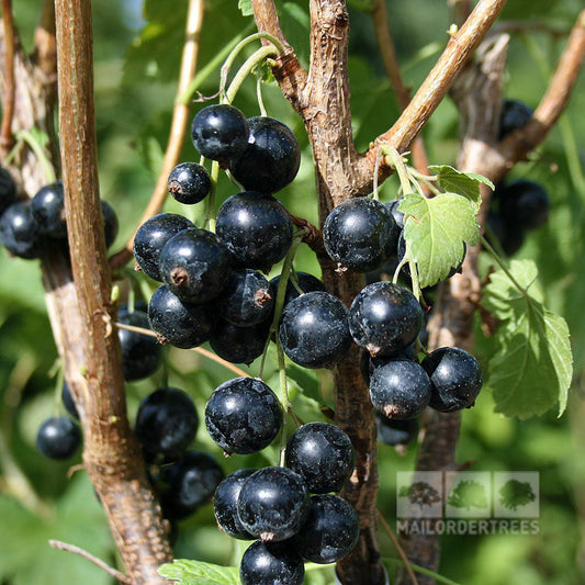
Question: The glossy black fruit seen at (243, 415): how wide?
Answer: Somewhere near 11 mm.

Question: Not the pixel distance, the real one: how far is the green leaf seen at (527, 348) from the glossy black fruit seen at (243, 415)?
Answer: Straight line: 60 mm.

